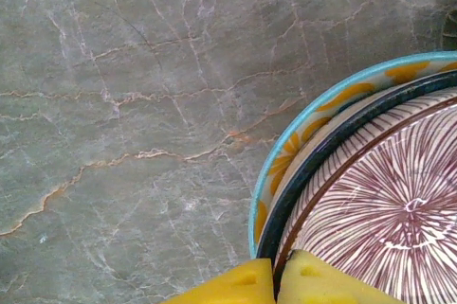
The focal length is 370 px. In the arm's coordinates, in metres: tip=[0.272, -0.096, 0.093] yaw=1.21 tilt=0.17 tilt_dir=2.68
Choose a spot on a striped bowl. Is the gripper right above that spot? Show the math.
Striped bowl: at (434, 212)
Where the gripper would land: (281, 161)
Offset right in the image: about 0.057 m
Offset up in the image: about -0.009 m
Image right, in the arm's axes = (cos(yaw), sin(yaw)) = (cos(1.21), sin(1.21)) = (0.353, 0.936)
Image up, in the arm's axes = (-sin(yaw), cos(yaw)) = (-0.936, 0.353)
Move = offset right * image right + offset up * image up = 0.057 * (0.353, 0.936) + (-0.009) * (-0.936, 0.353) = (0.029, 0.050) m
Target = tip + move = (0.272, -0.096) + (0.029, 0.050) = (0.301, -0.046) m
Length of the move = sqrt(0.029^2 + 0.050^2) = 0.058 m
Lined up (within 0.02 m)? 0.058 >= 0.02, so no
